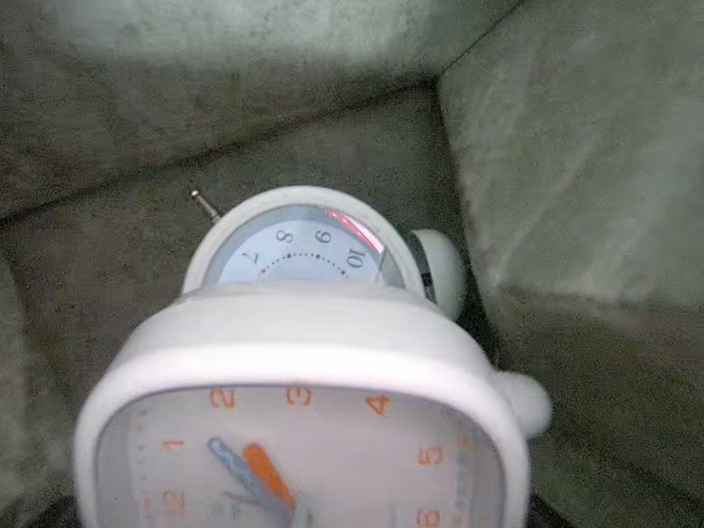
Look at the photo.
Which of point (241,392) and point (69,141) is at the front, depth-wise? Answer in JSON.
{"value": "point (241,392)"}
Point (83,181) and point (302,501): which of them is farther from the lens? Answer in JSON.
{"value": "point (83,181)"}
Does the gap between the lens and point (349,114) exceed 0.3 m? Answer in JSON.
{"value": false}
